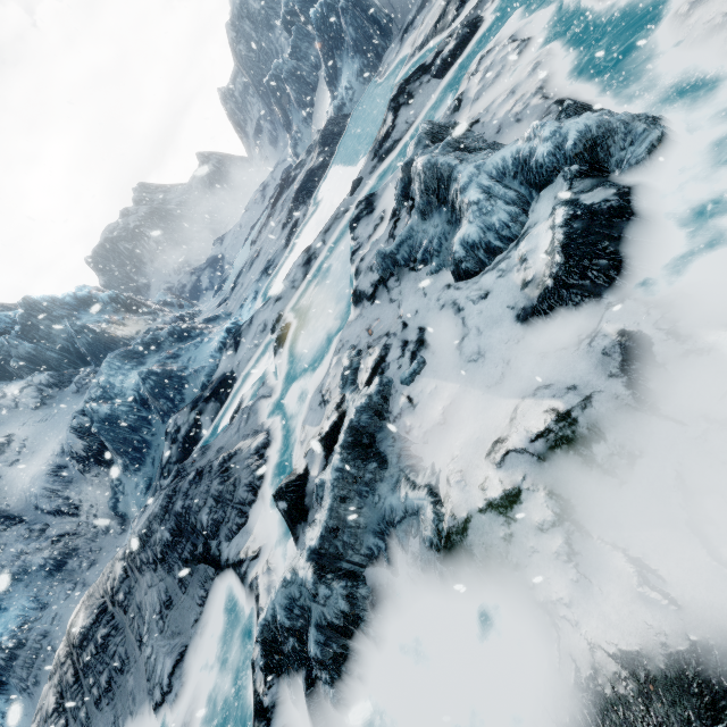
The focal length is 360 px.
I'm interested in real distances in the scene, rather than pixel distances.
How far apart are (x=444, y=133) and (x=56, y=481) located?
26.6 m

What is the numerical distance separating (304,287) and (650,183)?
1138cm

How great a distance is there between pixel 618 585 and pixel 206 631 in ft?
24.8

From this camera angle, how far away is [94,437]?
20578 mm

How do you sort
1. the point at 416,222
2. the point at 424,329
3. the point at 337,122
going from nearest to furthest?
the point at 424,329 → the point at 416,222 → the point at 337,122

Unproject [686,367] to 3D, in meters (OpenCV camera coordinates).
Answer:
(2.60, 0.03, 2.92)

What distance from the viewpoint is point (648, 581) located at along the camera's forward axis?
98.9 inches

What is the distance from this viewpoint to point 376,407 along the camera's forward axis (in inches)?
220

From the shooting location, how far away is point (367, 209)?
37.0 feet

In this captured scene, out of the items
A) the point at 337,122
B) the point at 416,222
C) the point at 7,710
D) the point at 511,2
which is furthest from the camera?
the point at 337,122

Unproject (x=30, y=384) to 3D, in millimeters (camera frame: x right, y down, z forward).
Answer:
(-28017, 1766, 30547)

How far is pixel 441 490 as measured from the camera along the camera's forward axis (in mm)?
4105

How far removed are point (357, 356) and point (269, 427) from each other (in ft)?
12.6

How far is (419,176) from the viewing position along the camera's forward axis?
6.39m

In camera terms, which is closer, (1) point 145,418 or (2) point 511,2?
(2) point 511,2

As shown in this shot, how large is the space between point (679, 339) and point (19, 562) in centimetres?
2622

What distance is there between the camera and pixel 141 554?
9.20m

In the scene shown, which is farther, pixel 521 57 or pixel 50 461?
pixel 50 461

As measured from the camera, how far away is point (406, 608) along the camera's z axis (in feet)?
12.9

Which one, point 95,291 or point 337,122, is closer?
point 337,122

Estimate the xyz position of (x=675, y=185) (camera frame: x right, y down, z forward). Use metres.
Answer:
(3.30, -1.88, 3.85)

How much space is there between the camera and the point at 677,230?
3.58 m

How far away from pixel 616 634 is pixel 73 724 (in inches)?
509
